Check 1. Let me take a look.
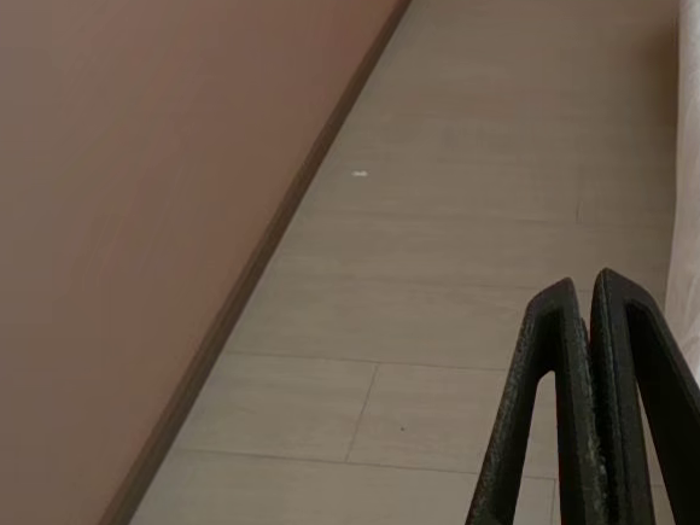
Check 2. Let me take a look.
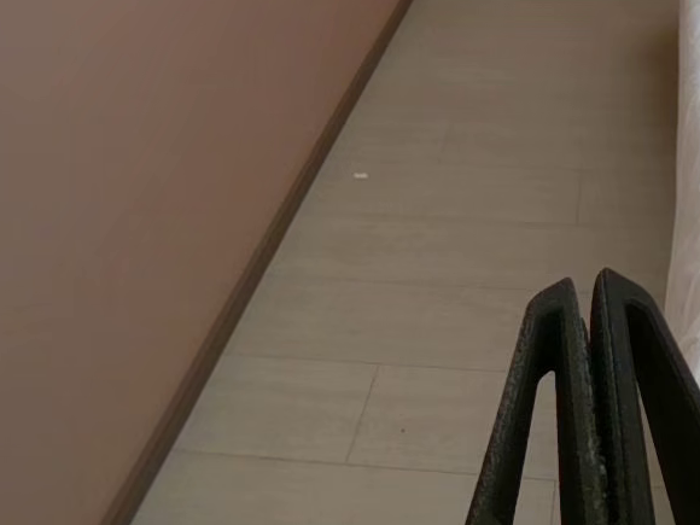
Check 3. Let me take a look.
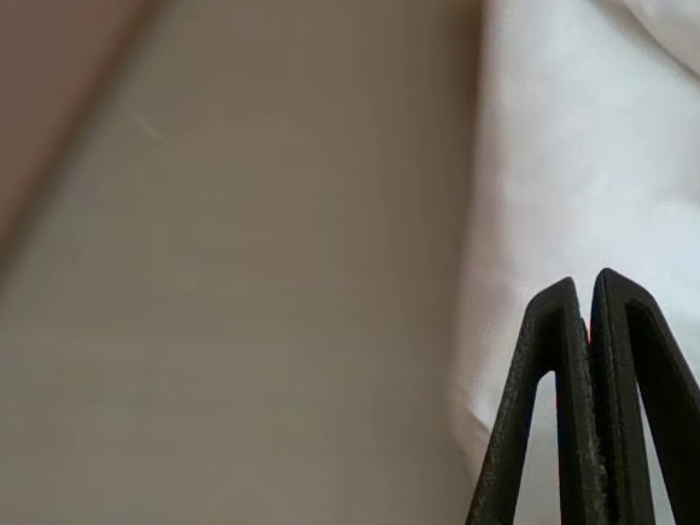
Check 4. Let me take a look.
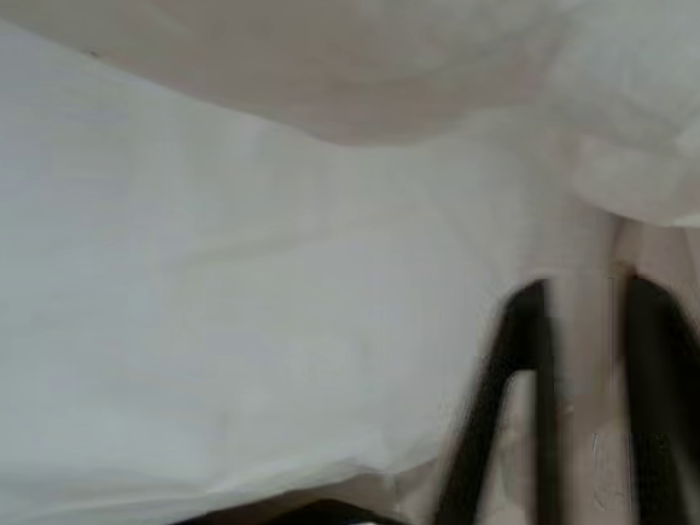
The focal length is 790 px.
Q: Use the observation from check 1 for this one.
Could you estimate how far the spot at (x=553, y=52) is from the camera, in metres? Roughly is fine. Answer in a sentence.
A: The camera sees the spot at (x=553, y=52) at a depth of 2.1 meters.
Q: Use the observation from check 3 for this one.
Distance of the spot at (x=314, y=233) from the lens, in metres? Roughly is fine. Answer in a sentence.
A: In camera coordinates, the spot at (x=314, y=233) has a depth of 1.5 meters.
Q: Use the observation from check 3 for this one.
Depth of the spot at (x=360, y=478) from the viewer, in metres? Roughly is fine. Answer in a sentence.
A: The distance between the lens and the spot at (x=360, y=478) is 1.1 meters.
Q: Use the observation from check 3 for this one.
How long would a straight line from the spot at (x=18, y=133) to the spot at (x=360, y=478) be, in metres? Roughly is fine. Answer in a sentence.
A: Measured point to point, the spot at (x=18, y=133) and the spot at (x=360, y=478) are 0.8 meters apart.
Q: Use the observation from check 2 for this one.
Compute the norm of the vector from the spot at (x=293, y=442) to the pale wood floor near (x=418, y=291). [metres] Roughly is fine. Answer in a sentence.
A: The distance from the spot at (x=293, y=442) to the pale wood floor near (x=418, y=291) is 0.4 meters.
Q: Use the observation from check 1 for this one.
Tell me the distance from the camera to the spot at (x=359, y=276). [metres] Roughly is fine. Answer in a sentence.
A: The estimated depth of the spot at (x=359, y=276) from the camera is 1.4 meters.
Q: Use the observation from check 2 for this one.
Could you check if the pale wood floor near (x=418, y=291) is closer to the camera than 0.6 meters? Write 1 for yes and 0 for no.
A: 0
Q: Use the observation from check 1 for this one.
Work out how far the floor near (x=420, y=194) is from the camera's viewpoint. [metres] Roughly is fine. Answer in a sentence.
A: From the lens, the floor near (x=420, y=194) is about 1.6 meters away.
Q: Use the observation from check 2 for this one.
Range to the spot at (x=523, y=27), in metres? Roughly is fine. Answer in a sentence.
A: As far as I can tell, the spot at (x=523, y=27) is 2.3 meters from the camera.
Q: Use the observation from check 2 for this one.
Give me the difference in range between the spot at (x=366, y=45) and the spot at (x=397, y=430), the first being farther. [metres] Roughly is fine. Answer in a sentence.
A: Depth-wise, the spot at (x=366, y=45) exceeds the spot at (x=397, y=430) by 0.9 meters.
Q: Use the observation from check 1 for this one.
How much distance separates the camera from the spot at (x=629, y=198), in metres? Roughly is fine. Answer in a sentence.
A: The spot at (x=629, y=198) sits 1.5 meters from the camera.
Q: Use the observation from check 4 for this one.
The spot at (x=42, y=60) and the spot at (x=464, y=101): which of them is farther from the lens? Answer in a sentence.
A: Comparing the spot at (x=464, y=101) and the spot at (x=42, y=60), the more distant object is the spot at (x=42, y=60).
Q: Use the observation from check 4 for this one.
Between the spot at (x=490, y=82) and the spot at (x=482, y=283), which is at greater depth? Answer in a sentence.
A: Of the spot at (x=490, y=82) and the spot at (x=482, y=283), the one with the larger depth is the spot at (x=482, y=283).
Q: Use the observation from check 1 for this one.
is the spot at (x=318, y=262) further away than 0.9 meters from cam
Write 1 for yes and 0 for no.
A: 1
